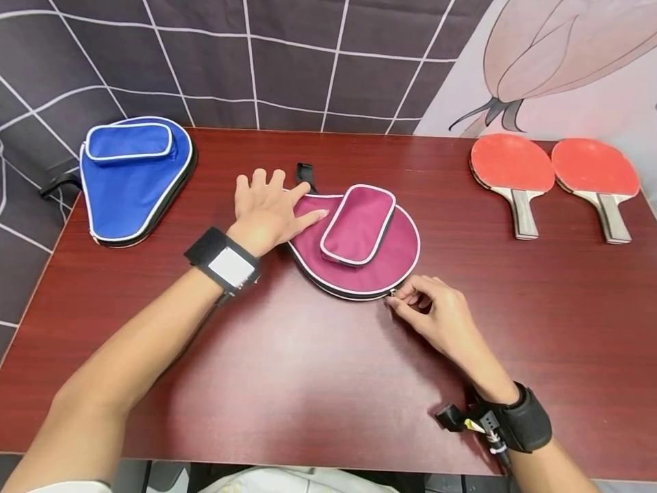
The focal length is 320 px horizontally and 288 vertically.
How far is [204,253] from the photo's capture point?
0.350 m

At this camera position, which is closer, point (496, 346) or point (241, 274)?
point (241, 274)

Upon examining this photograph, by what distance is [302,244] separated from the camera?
0.469 m

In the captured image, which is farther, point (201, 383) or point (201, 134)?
point (201, 134)

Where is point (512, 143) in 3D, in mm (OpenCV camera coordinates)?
(343, -214, 616)

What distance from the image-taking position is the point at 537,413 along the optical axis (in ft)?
1.135

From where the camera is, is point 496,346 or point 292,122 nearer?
point 496,346

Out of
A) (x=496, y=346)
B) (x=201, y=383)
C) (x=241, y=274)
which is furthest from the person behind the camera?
(x=496, y=346)

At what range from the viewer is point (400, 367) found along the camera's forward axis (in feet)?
1.445

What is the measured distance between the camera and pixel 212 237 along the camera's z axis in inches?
14.09

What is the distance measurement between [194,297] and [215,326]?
142mm

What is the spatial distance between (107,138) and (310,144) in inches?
13.72

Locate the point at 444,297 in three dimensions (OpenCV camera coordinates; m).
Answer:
(0.140, 0.069, 0.396)

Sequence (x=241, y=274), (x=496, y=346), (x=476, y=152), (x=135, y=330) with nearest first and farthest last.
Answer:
1. (x=135, y=330)
2. (x=241, y=274)
3. (x=496, y=346)
4. (x=476, y=152)

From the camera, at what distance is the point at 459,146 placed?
62.9cm

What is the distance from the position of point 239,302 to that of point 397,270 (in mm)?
233

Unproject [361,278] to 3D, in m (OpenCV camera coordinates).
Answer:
(0.046, 0.050, 0.452)

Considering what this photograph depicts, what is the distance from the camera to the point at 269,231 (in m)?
0.384

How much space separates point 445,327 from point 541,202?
0.350 meters

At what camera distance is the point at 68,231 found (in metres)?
0.497

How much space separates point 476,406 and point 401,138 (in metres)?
0.511

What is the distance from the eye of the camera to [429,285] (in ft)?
1.371

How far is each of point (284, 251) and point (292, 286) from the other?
59 millimetres
